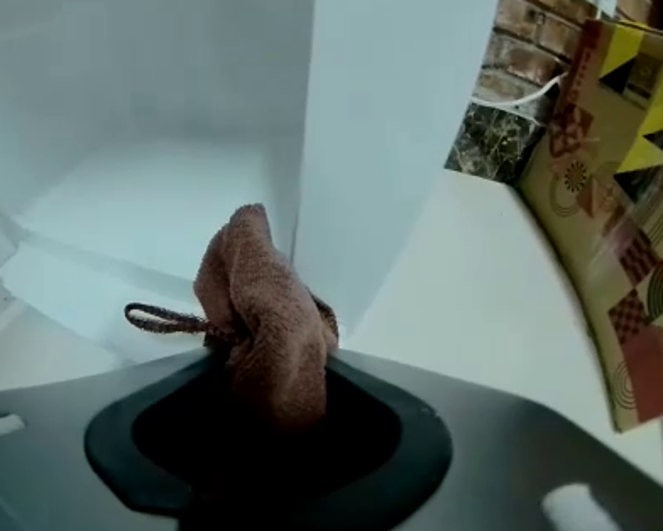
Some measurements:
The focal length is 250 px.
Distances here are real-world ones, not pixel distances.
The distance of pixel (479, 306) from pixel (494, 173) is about 28 cm.
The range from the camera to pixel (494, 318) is 26 cm.
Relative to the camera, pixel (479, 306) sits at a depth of 26 cm.
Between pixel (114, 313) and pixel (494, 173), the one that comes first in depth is pixel (114, 313).
